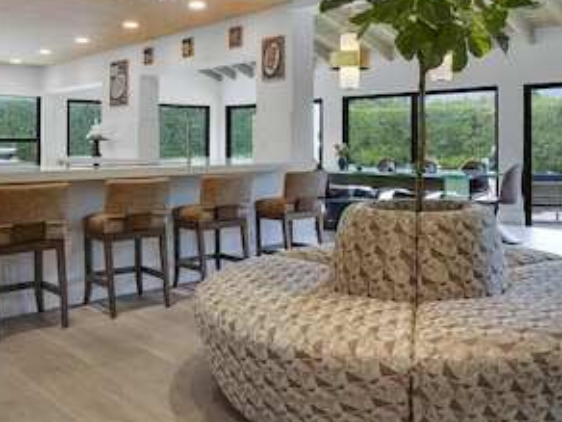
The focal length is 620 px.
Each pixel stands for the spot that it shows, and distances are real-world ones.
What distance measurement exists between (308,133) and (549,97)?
13.7ft

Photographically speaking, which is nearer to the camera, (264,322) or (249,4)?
(264,322)

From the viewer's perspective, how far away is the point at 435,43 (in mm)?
2391

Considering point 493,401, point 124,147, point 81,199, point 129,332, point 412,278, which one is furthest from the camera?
point 124,147

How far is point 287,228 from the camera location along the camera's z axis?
5.47 meters

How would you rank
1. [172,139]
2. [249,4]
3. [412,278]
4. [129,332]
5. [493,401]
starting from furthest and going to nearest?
[172,139], [249,4], [129,332], [412,278], [493,401]

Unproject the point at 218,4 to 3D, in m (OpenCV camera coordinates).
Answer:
(-0.61, -2.08, 6.24)

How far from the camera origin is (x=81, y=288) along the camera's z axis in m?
4.77

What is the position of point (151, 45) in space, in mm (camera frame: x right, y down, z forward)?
(-1675, -2185, 8266)

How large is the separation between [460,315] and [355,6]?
587 cm

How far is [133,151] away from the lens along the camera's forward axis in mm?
8373

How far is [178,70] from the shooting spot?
25.7 ft

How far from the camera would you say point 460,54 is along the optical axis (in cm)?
249

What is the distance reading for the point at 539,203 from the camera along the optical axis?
28.0 ft

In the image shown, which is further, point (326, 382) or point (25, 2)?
point (25, 2)

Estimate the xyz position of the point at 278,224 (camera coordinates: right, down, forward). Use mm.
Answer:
(-8, 118, 5987)

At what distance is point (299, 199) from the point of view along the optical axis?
535cm

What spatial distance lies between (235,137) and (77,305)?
346 inches

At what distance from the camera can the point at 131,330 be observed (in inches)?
157

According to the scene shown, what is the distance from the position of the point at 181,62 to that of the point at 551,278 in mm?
5944

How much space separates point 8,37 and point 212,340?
6981mm

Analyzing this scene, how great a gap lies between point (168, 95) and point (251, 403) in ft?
34.9

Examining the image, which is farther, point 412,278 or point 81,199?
point 81,199
